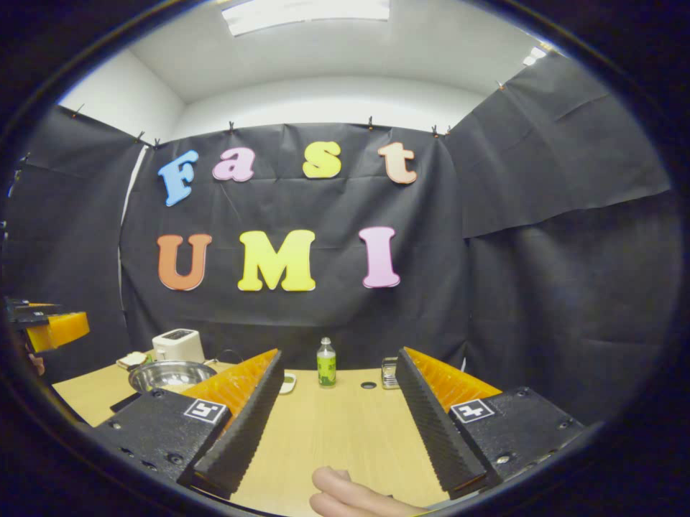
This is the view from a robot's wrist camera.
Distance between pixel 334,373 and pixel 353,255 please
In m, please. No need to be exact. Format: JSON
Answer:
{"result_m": 0.57}
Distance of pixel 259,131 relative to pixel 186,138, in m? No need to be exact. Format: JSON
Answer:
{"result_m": 0.46}
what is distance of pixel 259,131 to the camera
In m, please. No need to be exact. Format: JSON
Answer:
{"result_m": 1.12}
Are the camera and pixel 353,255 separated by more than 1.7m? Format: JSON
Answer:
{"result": false}
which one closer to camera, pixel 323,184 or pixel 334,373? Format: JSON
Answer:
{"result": "pixel 334,373"}
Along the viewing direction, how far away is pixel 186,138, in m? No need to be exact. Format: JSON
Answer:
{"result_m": 0.93}
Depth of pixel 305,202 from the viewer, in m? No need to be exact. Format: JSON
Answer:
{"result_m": 1.06}
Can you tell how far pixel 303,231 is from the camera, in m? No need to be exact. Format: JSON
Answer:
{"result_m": 1.03}
